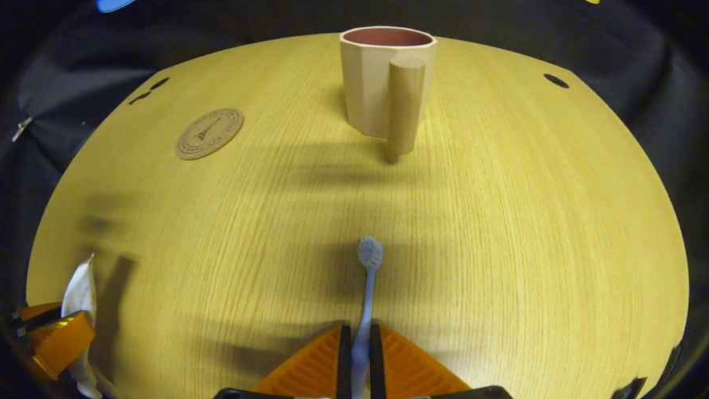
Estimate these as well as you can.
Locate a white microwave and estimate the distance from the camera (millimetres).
Not in this picture

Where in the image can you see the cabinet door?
Not visible

Locate a coaster with one point.
211,132

What is the depth value of the toothbrush in millimetres?
146

